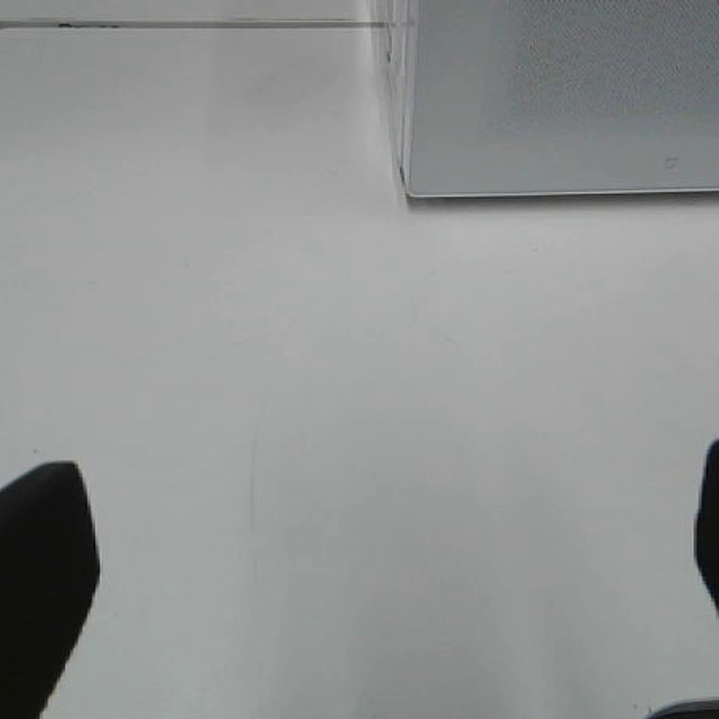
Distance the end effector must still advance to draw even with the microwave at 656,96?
approximately 39.9 cm
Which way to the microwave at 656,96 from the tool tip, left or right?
right
